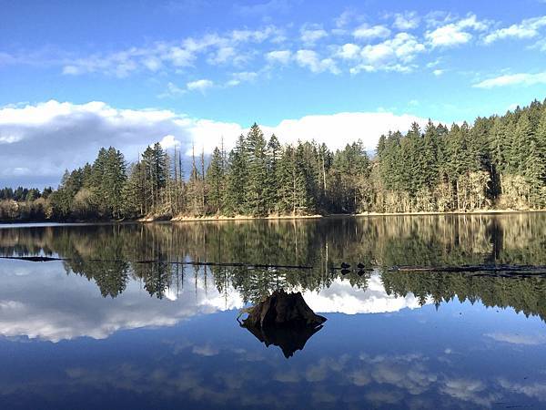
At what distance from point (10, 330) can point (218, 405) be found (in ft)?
29.6

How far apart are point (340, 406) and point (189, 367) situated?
12.2 ft

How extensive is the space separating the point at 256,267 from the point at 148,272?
5.87 metres

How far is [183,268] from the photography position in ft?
79.7

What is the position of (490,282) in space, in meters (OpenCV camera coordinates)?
(8.66, 3.11, 17.03)

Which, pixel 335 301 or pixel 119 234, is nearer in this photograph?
pixel 335 301

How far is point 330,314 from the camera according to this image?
13.7 metres

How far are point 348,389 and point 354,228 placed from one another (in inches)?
1741

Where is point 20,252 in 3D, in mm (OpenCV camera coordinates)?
(-21544, 4076, 36406)

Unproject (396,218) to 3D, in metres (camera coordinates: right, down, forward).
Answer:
(22.43, 2.40, 77.62)

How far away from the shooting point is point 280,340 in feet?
36.8

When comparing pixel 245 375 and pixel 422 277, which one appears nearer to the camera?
pixel 245 375

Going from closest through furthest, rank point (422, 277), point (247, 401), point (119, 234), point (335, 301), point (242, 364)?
1. point (247, 401)
2. point (242, 364)
3. point (335, 301)
4. point (422, 277)
5. point (119, 234)

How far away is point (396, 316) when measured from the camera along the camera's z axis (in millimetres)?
13234

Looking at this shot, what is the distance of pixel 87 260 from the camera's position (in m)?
29.7

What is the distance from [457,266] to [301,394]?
1539 centimetres

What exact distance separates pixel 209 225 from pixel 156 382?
63362 millimetres

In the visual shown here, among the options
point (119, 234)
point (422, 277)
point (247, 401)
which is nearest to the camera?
point (247, 401)

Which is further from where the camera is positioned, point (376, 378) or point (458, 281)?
point (458, 281)

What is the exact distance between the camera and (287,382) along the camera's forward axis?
8.52 m

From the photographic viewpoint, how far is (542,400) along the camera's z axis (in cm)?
746

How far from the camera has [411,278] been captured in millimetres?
18422

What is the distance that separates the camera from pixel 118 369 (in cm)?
961
